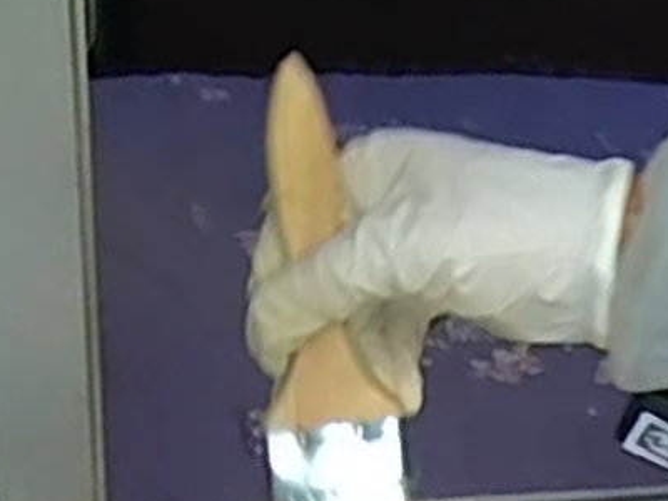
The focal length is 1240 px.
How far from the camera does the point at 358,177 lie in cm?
39.2

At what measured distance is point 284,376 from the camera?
1.277 ft

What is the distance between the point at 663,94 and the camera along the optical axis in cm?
279.2

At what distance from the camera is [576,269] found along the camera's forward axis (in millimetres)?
367

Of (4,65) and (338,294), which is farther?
(338,294)

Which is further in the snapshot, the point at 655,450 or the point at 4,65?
the point at 655,450

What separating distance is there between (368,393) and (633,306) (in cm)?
8.8

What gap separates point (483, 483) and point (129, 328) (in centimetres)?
84.6

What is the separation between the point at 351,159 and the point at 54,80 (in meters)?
0.116

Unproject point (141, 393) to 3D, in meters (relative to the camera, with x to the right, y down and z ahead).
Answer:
(-0.264, 0.197, 1.731)

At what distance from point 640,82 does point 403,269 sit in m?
2.587

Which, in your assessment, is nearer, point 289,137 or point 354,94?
point 289,137

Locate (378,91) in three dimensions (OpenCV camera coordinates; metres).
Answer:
(0.099, -0.354, 2.765)

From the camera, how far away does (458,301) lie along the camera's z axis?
0.371 metres

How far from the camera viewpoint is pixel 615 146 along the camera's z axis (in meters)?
2.816

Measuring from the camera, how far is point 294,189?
39.3 cm

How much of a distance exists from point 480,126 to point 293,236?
2.519 m

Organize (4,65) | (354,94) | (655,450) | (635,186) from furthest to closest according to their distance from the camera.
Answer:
(354,94)
(655,450)
(635,186)
(4,65)

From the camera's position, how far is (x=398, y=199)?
37.8cm

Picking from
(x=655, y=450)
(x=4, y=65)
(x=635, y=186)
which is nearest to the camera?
(x=4, y=65)

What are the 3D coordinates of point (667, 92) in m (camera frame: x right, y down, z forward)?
(0.761, -0.362, 2.795)

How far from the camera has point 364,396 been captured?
389 millimetres
